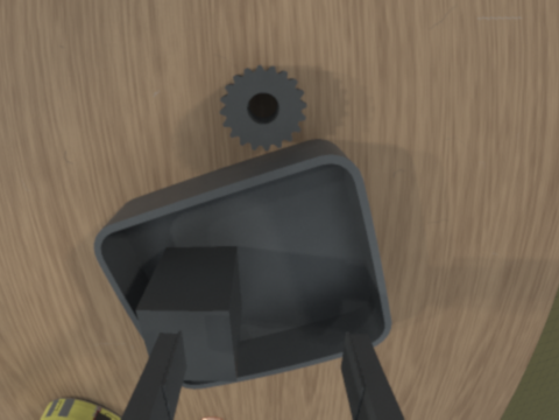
The camera sees the tray at pixel column 276, row 252 at a depth of 160 mm.
The range from the camera to the spot at column 219, row 43 is 130 mm.
With the spot at column 112, row 12 set to zero depth, the spot at column 401, row 385 sits at 80 mm.
